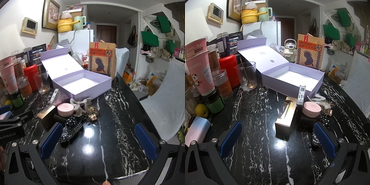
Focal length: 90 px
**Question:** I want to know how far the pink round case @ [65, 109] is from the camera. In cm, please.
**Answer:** Looks like 23.5 centimetres.

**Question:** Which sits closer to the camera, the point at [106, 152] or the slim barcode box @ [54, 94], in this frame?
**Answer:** The point at [106, 152], by the look of it.

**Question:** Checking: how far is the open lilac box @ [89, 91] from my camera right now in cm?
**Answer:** 33.9 centimetres.

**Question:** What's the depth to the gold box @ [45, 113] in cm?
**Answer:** Maybe 23.7 centimetres.

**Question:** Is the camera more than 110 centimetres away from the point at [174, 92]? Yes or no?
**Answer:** no

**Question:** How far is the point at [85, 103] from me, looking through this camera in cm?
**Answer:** Its depth is about 27.1 centimetres.

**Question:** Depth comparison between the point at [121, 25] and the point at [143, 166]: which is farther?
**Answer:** The point at [121, 25], I'd say.

